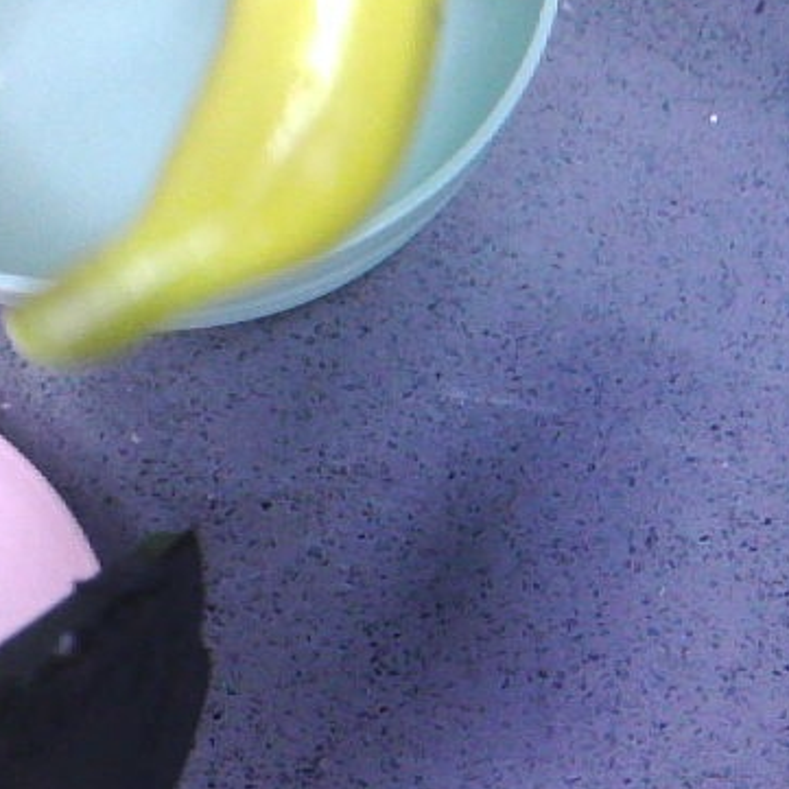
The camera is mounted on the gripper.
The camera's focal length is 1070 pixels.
the green bowl located at (12, 25) sideways distance from gripper	5.6 in left.
the curved glossy yellow banana located at (302, 119) alignment move from the tool axis	1.0 in left; 2.0 in up.
the green bowl located at (12, 25) forward distance from tips along the approach axis	9.3 in.
TCP approach distance the curved glossy yellow banana located at (302, 119)	1.9 in.
